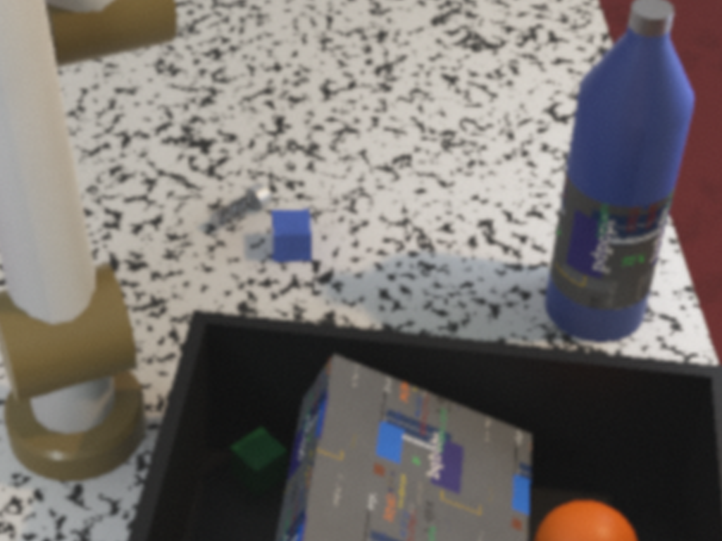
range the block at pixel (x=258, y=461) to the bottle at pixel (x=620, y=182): 35.4 centimetres.
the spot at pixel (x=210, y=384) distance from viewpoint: 112.7 centimetres.
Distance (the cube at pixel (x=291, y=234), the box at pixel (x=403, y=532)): 38.1 centimetres.
